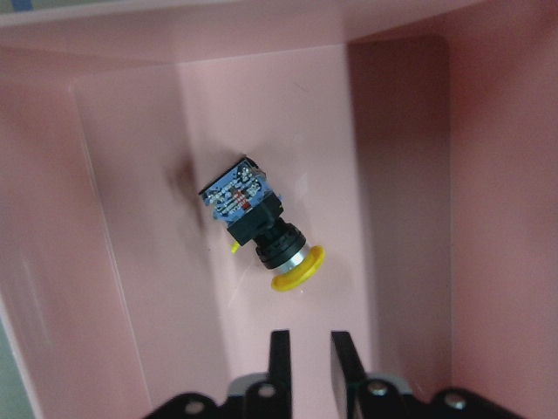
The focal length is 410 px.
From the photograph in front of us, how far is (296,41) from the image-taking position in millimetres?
216

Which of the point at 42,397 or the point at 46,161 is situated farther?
the point at 46,161

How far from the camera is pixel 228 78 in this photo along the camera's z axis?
23.1cm

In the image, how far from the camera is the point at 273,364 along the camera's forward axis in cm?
13.2

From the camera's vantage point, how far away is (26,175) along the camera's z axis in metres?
0.179

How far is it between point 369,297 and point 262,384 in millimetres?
173

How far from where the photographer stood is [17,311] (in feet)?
0.526

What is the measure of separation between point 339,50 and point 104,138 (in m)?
0.144

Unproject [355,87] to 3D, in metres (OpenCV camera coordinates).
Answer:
(0.044, -0.073, 0.240)

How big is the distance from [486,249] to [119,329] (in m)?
0.225

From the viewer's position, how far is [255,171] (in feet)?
0.717

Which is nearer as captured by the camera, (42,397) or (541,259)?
(42,397)

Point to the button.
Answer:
(261, 230)

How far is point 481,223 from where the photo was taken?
0.236 metres

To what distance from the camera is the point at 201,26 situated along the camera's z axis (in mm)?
168

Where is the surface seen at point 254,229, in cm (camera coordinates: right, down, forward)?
(-1.4, 1.0, 22.1)

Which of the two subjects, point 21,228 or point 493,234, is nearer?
point 21,228

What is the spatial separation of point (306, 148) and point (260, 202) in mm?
50
